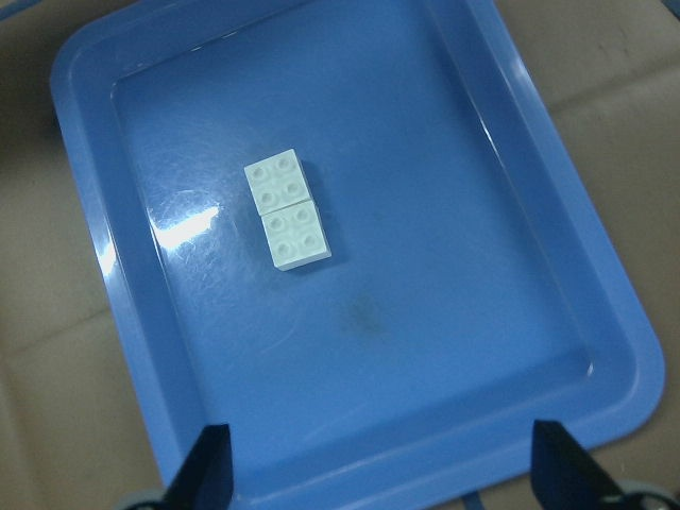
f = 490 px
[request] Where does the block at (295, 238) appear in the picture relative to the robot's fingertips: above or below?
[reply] Above
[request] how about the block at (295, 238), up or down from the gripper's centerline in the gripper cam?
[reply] up
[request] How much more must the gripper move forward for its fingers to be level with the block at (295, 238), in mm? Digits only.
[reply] 130
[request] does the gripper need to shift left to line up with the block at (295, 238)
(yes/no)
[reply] Yes
